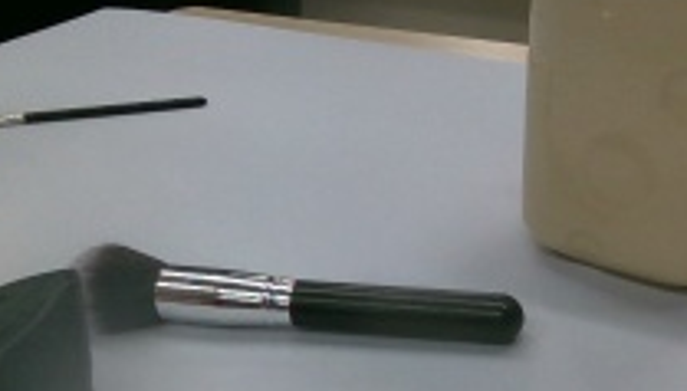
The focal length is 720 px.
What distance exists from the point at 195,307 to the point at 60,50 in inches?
16.62

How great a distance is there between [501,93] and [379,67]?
0.10m

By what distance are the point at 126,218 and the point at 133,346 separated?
0.10m

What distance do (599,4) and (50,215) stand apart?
0.26 metres

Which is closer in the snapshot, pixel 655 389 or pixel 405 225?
pixel 655 389

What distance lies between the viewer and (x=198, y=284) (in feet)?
0.84

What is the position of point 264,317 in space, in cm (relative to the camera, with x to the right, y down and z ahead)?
(-2.7, 4.3, 25.1)

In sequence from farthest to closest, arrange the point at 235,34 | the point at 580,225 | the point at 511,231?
the point at 235,34, the point at 511,231, the point at 580,225

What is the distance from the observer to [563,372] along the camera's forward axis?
223 mm

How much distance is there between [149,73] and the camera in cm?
53.1

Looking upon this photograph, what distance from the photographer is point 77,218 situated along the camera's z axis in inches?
13.61

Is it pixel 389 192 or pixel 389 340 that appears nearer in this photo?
pixel 389 340

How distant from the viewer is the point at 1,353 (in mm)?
68

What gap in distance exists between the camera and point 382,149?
0.38m

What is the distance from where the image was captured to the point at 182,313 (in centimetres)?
25.7

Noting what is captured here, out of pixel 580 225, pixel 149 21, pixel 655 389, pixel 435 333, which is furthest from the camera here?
pixel 149 21

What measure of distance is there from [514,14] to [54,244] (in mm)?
1444

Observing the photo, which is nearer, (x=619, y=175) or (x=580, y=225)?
(x=619, y=175)

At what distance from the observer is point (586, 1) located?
0.737 feet

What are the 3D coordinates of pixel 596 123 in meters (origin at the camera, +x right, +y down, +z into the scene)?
(0.085, -0.024, 0.238)

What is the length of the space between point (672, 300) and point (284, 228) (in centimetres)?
16.2

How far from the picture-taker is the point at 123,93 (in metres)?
0.50

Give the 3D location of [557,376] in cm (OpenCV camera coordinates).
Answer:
(6.9, 5.8, 22.2)
